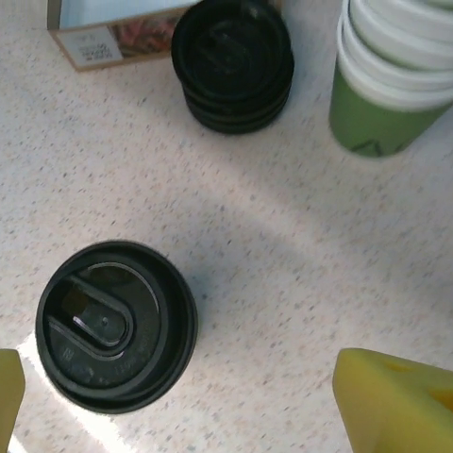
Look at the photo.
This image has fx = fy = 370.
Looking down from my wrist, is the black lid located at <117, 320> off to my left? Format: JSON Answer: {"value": true}
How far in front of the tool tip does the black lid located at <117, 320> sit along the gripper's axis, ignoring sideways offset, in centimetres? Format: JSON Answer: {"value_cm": 7.6}
